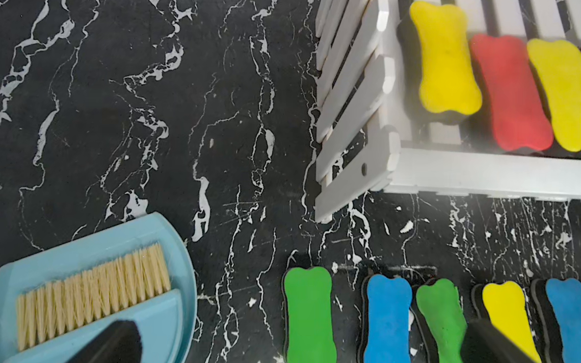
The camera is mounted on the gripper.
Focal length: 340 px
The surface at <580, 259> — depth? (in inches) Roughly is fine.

13 inches.

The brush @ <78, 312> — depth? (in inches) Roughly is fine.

11 inches.

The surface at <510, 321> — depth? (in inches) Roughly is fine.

12 inches.

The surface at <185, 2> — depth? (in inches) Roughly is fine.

14 inches.

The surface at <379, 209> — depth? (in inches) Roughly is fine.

13 inches.

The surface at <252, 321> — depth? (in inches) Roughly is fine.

11 inches.

